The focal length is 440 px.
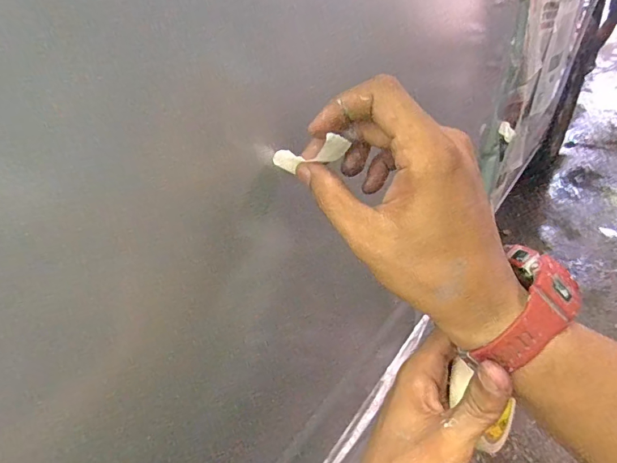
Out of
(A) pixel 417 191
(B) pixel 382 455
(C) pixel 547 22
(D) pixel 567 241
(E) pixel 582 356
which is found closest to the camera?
(A) pixel 417 191

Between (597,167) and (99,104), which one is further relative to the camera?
(597,167)

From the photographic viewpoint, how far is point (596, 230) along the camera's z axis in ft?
5.21

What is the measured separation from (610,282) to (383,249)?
1.46m

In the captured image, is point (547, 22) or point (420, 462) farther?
point (547, 22)

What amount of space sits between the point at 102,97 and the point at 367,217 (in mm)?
1676

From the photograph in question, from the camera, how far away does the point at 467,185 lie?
0.748ft

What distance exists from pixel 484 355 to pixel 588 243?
1.55 metres

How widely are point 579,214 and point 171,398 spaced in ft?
5.42

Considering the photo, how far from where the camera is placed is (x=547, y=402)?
0.25 meters

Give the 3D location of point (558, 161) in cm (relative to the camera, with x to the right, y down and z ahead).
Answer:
(115.8, -32.7, 205.3)

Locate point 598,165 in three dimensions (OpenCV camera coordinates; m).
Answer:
(1.339, -0.305, 2.048)

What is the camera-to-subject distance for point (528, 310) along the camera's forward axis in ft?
0.79

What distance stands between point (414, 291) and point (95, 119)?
1573 millimetres

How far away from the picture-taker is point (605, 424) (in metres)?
0.24

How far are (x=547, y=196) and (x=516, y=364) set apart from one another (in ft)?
5.95

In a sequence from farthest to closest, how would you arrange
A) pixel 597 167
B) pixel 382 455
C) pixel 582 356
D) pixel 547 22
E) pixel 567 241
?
pixel 597 167
pixel 567 241
pixel 547 22
pixel 382 455
pixel 582 356

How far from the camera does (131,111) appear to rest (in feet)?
5.50

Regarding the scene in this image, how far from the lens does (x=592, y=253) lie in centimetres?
148.3

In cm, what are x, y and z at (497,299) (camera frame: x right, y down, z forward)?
(10.2, 3.7, 23.9)

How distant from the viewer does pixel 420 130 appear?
0.22 meters

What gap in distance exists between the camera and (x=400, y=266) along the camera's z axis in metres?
0.24

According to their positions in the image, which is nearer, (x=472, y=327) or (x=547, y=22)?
(x=472, y=327)
